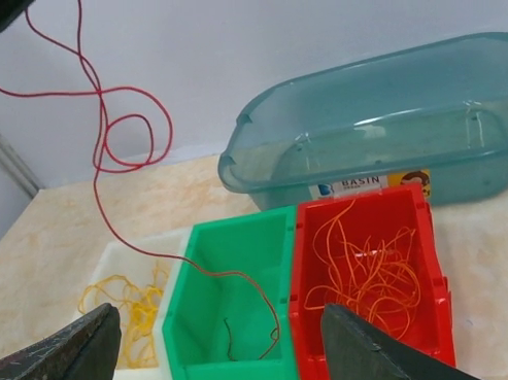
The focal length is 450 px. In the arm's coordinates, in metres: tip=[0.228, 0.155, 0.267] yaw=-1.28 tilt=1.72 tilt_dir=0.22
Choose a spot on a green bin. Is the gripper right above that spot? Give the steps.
Green bin: pixel (234, 252)
Spot straight below the gripper: below the image
Gap right in the image: about -0.075 m
Gap up in the image: about 0.281 m
Image right, in the arm's axes = (cos(yaw), sin(yaw)) = (cos(-1.28), sin(-1.28)) = (0.287, -0.958)
Image up, in the arm's axes = (-sin(yaw), cos(yaw)) = (0.958, 0.287)
Move = gap right * image right + gap up * image up = -0.075 * (0.287, -0.958) + 0.281 * (0.958, 0.287) = (0.248, 0.152) m
New position = tip + move = (0.228, 0.155) + (0.248, 0.152) = (0.476, 0.307) m
Length of the move = sqrt(0.248^2 + 0.152^2) = 0.291 m
Lined up (within 0.02 m)? 0.291 >= 0.02, so no
